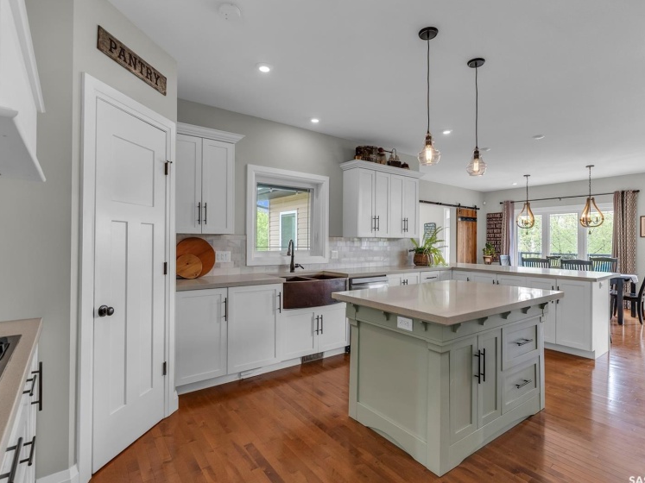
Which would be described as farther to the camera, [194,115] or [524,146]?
[524,146]

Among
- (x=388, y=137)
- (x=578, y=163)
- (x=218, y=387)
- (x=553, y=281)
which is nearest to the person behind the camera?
(x=218, y=387)

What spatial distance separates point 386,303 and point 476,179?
6.25 m

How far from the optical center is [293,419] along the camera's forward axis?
2421 millimetres

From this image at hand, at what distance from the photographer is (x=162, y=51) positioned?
8.24ft

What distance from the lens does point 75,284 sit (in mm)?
1791

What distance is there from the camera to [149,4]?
2.05 meters

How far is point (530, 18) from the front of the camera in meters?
2.06

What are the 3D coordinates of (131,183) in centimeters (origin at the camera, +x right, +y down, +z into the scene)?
(-120, -37, 214)

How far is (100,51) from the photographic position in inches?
76.4

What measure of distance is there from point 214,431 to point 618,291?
5.85 m

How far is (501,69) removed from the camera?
2.67 metres

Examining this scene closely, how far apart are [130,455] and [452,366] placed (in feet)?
6.46

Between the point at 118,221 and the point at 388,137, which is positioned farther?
the point at 388,137

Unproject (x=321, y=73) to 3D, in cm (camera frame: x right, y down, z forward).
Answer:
(0, -144, 284)

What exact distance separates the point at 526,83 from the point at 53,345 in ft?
12.8

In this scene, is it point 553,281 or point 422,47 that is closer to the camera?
point 422,47

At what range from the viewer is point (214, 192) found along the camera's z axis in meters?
3.26

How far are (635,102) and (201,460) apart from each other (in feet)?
15.7

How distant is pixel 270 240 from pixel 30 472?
114 inches

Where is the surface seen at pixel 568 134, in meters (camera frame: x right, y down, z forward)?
(3.17, -1.38, 4.16)

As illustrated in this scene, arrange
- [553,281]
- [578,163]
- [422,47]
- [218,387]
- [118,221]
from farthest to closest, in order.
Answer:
[578,163], [553,281], [218,387], [422,47], [118,221]

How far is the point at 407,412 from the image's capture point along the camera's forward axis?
6.51ft
